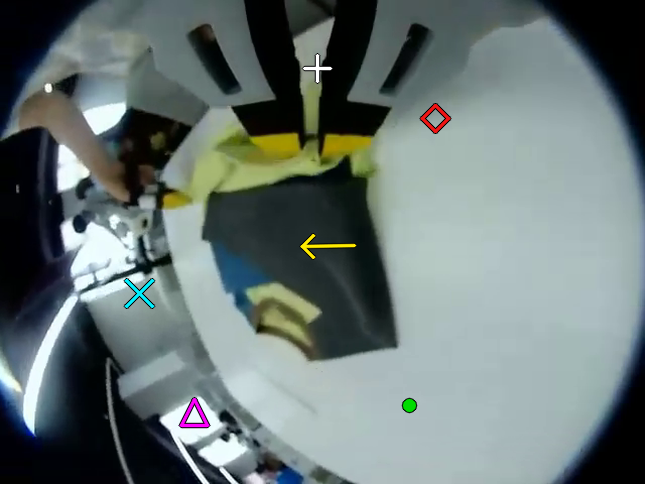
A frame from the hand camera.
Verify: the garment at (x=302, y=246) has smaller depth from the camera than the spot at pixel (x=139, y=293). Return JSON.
{"estimate": true}
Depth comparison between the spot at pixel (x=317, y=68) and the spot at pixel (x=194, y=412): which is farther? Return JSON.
{"estimate": "spot at pixel (x=194, y=412)"}
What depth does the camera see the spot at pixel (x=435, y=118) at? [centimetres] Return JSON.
{"estimate_cm": 10.6}
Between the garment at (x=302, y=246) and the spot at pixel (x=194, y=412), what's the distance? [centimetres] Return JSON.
{"estimate_cm": 512.2}
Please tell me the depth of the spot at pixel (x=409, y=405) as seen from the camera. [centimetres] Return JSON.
{"estimate_cm": 18.2}
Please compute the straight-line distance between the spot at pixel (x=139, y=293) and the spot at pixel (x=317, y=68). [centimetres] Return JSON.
{"estimate_cm": 465.4}
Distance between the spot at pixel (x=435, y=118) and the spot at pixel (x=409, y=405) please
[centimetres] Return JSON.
{"estimate_cm": 28.4}
